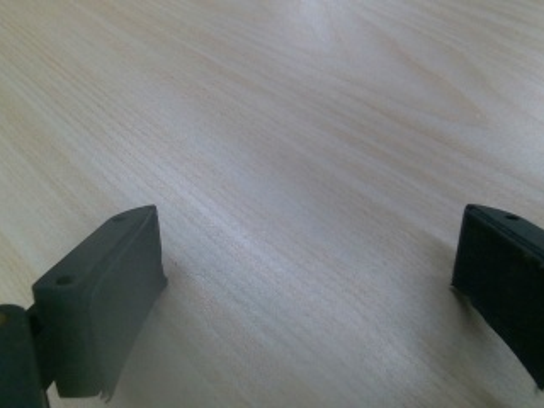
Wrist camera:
So how far away from us is the point at (97, 143) in this picture? No need to be exact.

about 129 millimetres

Quick check: how far is the point at (94, 22) from the point at (97, 143)? No need to be exact.

about 66 millimetres

Ranking the point at (434, 55) and the point at (383, 335) by distance from the camera, which comes out farther?

the point at (434, 55)

Guess how far the point at (53, 243) is from the lens. No need to be exact.

about 112 millimetres

what is distance of the point at (43, 266) to the camera
No need to be exact.

about 109 millimetres

What's nearer the camera in this picture, the point at (284, 390) or the point at (94, 22)?

the point at (284, 390)

